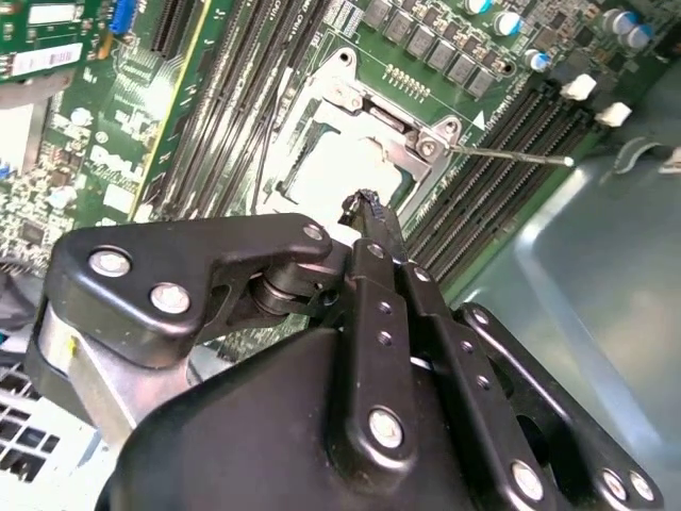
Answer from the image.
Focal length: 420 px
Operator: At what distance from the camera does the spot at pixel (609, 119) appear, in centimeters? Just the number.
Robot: 17.3
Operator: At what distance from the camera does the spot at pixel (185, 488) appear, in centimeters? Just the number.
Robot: 5.1
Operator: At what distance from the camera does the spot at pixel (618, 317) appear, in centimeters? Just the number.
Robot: 15.2
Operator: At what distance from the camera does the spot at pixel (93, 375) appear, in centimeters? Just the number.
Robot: 7.0
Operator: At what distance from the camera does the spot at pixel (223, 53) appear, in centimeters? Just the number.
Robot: 17.7
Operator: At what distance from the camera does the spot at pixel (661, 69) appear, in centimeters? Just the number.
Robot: 17.9
